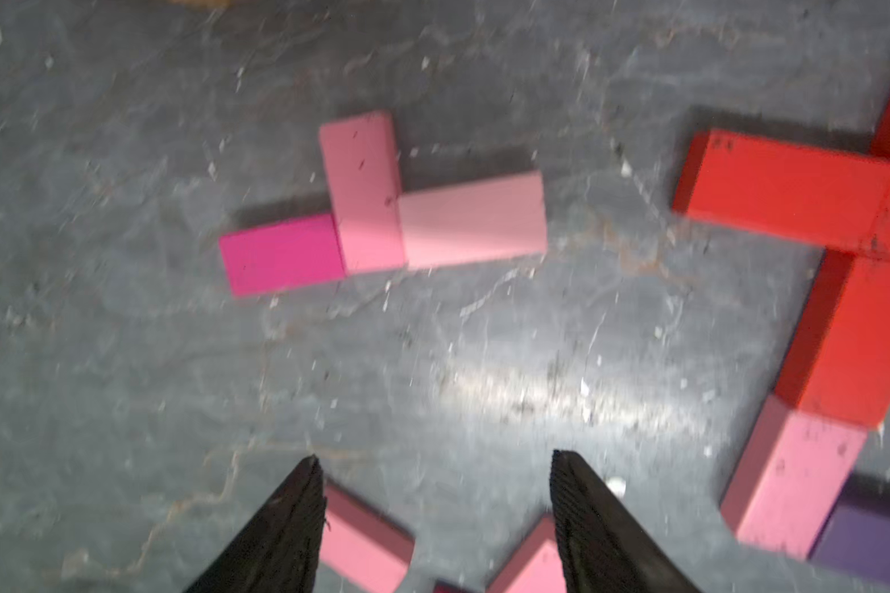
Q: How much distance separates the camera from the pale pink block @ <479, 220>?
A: 15.7 cm
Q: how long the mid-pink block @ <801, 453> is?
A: 6.0 cm
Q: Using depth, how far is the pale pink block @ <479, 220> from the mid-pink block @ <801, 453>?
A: 15.6 cm
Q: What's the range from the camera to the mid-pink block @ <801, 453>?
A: 15.2 cm
